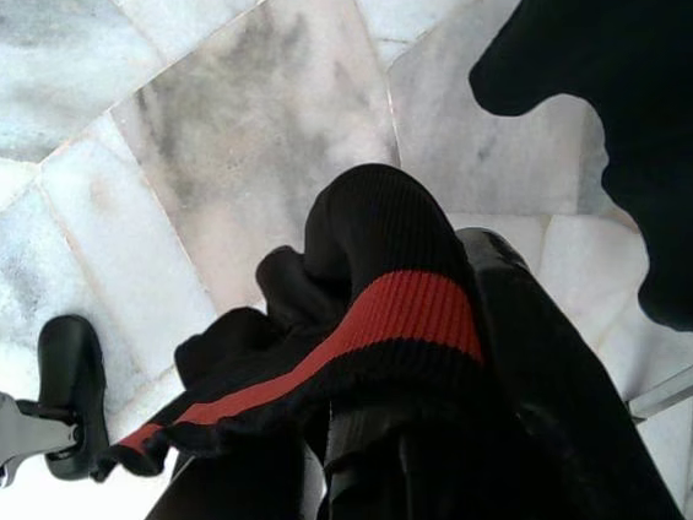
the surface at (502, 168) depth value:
66cm
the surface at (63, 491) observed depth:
62cm
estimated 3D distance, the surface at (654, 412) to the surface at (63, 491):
74cm
